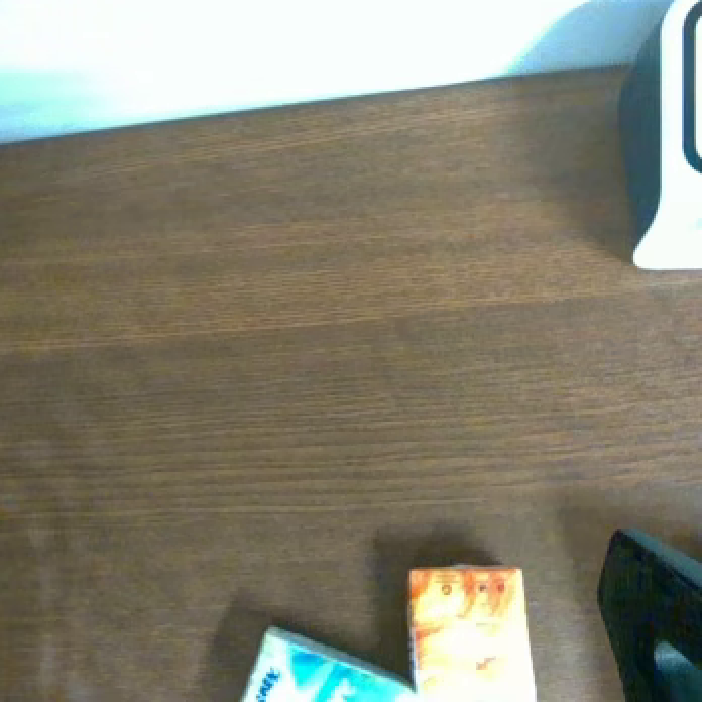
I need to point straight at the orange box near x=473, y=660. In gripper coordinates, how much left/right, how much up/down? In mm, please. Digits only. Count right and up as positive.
[87, -192]

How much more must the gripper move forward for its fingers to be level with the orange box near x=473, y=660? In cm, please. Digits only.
13.3

